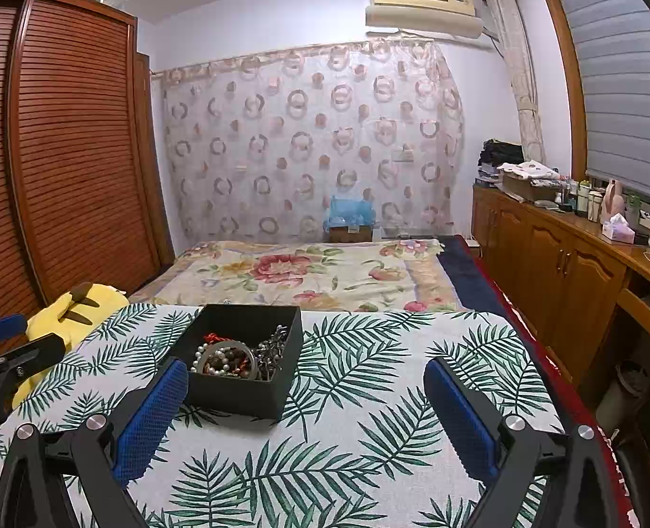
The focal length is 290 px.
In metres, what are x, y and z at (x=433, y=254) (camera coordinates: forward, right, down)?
(1.339, 0.522, -0.050)

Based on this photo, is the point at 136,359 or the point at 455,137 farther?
the point at 455,137

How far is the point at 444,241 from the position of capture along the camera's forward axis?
145.8cm

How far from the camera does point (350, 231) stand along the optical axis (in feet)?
6.55

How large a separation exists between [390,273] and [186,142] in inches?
74.35

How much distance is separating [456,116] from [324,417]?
224.1cm

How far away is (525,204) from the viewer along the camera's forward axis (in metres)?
1.35

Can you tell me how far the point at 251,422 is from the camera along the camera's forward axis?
0.25 m

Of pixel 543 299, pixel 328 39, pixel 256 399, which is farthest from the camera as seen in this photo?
pixel 328 39

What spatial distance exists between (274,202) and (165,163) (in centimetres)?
99.7

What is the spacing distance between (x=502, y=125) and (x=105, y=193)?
8.489 ft

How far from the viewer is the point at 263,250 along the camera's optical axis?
150.2 cm

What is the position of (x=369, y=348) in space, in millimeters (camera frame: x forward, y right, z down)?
(351, 56, 104)

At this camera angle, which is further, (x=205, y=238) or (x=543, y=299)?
(x=205, y=238)

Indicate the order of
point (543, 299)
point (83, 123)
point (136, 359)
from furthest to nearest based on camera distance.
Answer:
point (543, 299), point (83, 123), point (136, 359)

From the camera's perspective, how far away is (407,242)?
1474 millimetres

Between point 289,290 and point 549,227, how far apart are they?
1304mm

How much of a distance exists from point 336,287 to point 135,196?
103.4cm

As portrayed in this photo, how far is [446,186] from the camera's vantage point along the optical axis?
6.652 ft

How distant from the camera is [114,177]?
100.4 cm

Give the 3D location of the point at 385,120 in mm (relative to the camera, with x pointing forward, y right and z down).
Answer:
(1916, 449, -1047)

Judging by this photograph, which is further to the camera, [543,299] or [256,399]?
[543,299]

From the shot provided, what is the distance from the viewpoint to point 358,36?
5.519ft
